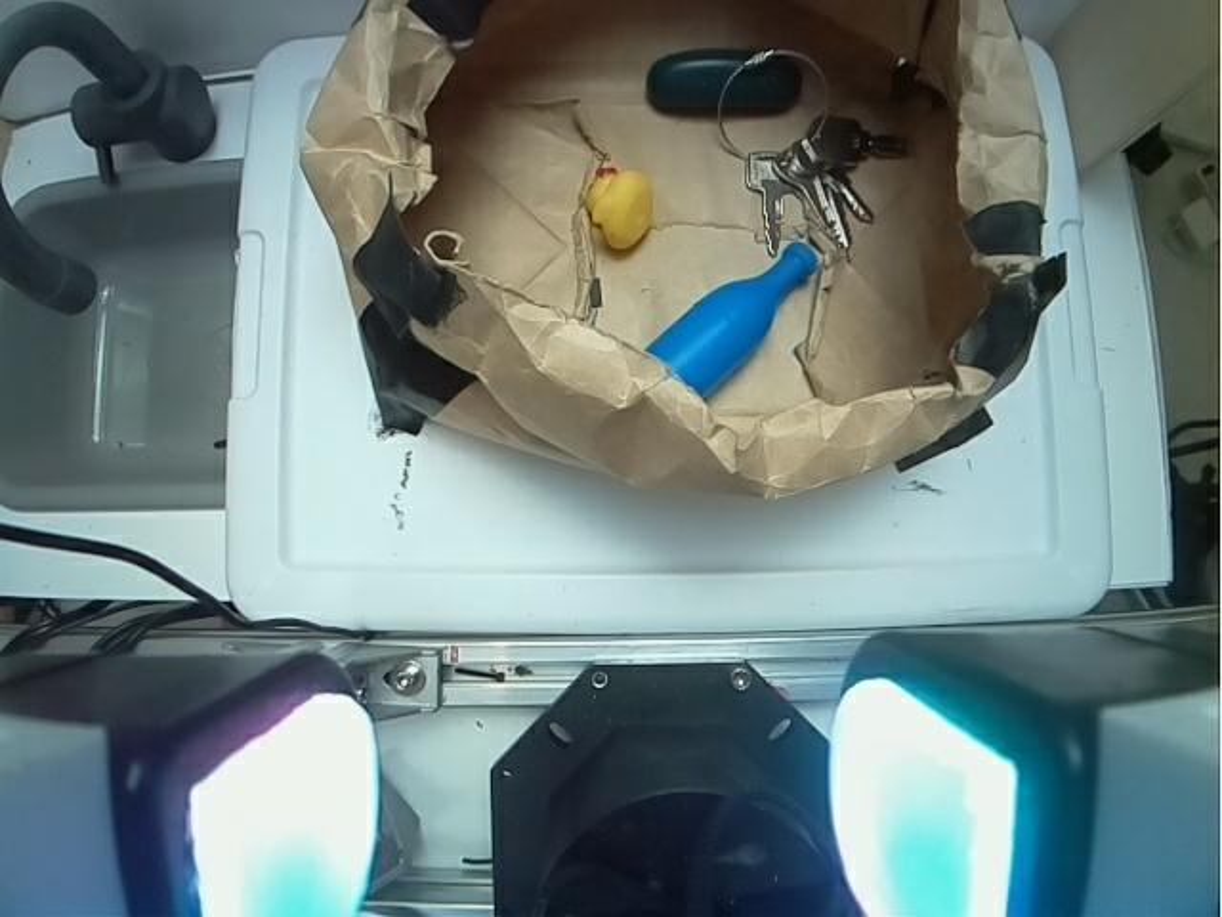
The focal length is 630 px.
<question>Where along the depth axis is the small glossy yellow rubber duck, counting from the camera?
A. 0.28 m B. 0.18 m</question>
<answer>A</answer>
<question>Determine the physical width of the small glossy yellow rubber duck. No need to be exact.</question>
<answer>0.03 m</answer>
